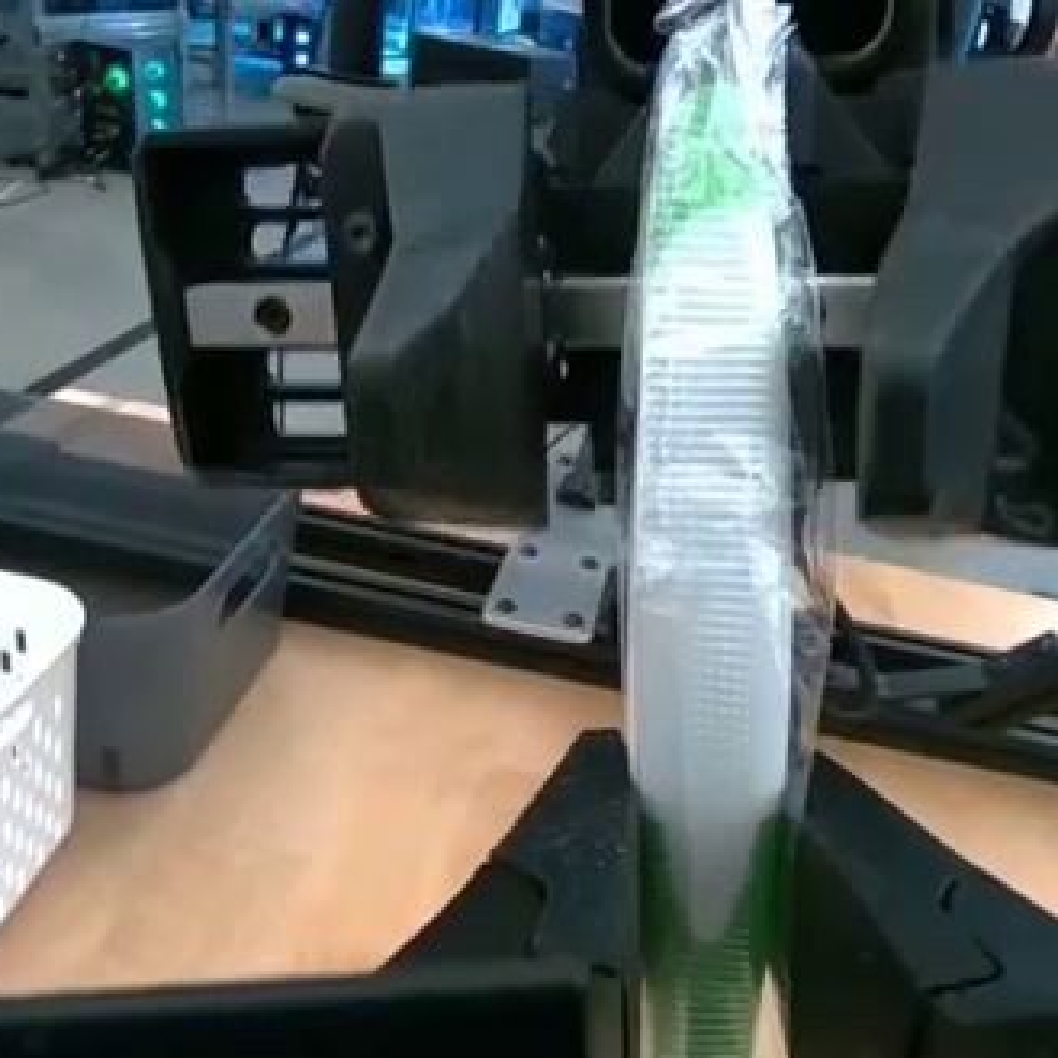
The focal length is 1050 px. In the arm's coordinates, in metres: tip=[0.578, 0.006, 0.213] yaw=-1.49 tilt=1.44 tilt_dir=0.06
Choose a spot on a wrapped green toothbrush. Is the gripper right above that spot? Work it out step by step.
Wrapped green toothbrush: pixel (709, 580)
Spot straight below the gripper: (699, 770)
Gap right in the picture ≈ -0.006 m
Gap up in the picture ≈ -0.017 m, after correcting for the viewing angle (in raw pixels, the point is above the landing spot)
Picture right, in the arm's axes = (cos(yaw), sin(yaw)) = (cos(-1.49), sin(-1.49)) = (0.081, -0.997)
Picture up, in the arm's axes = (-sin(yaw), cos(yaw)) = (0.997, 0.081)
Move = gap right × picture right + gap up × picture up = -0.006 × (0.081, -0.997) + (-0.017) × (0.997, 0.081) = (-0.017, 0.005) m
Goal = tip + move = (0.578, 0.006) + (-0.017, 0.005) = (0.561, 0.011) m
Distance to move = √((-0.017)² + 0.005²) = 0.018 m
Lined up (within 0.02 m)? 0.018 < 0.02, so yes
